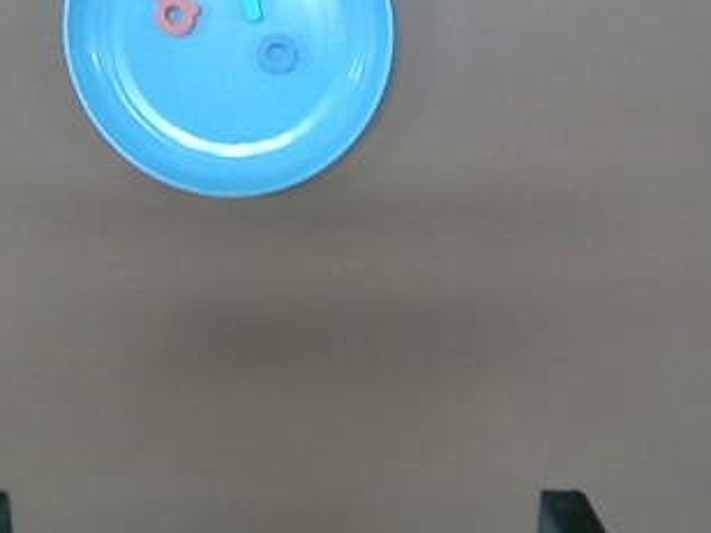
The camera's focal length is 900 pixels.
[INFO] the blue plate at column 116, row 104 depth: 54 cm
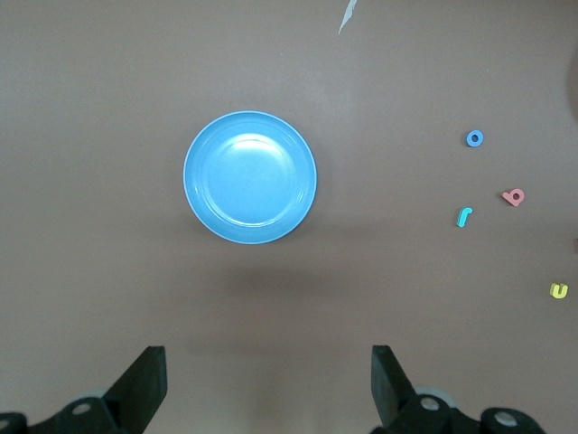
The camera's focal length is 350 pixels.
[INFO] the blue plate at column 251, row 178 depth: 53 cm
